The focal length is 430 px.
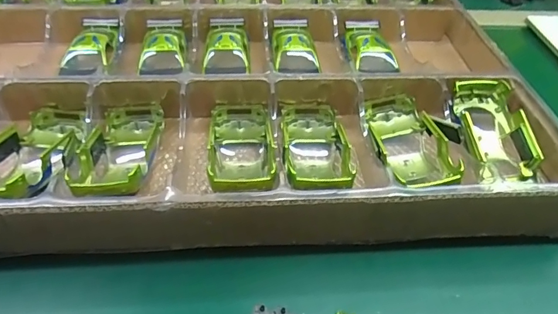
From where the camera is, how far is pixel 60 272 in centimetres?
30.7

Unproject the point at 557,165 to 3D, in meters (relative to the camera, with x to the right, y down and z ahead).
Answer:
(0.234, 0.007, 0.362)

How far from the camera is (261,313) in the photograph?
0.282 m

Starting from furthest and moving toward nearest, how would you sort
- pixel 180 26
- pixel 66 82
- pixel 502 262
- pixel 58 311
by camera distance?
1. pixel 180 26
2. pixel 66 82
3. pixel 502 262
4. pixel 58 311

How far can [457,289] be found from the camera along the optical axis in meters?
0.308

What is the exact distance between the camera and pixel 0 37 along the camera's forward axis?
1.629 feet

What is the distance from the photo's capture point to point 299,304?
0.296m

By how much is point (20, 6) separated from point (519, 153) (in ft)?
1.774

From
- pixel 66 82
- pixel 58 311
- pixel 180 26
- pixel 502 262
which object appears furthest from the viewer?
pixel 180 26

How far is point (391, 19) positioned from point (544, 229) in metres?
0.286

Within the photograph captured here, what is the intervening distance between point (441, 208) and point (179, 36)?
0.336 metres

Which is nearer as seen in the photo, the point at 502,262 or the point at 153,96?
the point at 502,262

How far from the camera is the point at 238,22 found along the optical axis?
504mm

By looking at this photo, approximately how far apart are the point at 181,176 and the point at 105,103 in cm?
10.7

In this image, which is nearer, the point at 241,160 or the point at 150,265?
the point at 150,265

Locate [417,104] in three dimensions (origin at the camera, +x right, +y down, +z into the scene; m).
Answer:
(0.131, -0.050, 0.411)

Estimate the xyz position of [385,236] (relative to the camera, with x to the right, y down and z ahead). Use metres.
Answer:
(0.079, 0.060, 0.321)

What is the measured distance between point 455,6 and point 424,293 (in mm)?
373

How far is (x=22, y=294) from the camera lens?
0.296 metres

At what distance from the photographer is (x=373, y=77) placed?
40.6 centimetres

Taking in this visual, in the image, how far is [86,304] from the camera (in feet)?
0.962

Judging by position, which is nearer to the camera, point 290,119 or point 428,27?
point 290,119

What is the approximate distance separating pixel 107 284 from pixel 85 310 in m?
0.021
